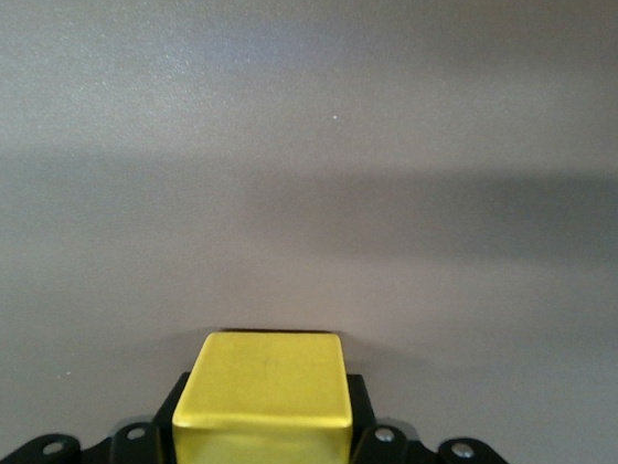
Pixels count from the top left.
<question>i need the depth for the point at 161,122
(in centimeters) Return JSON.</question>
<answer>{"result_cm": 14.6}</answer>
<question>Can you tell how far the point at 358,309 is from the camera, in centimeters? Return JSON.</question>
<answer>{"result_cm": 15.8}</answer>
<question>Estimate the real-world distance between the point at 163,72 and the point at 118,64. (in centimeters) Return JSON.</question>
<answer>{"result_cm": 1.6}</answer>
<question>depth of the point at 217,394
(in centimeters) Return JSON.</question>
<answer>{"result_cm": 12.1}</answer>
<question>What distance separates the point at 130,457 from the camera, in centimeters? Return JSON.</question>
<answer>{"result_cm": 10.3}</answer>
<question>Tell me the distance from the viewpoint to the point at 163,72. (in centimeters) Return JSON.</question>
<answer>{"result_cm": 14.3}</answer>
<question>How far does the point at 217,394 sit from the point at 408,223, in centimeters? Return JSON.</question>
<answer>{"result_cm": 8.4}</answer>
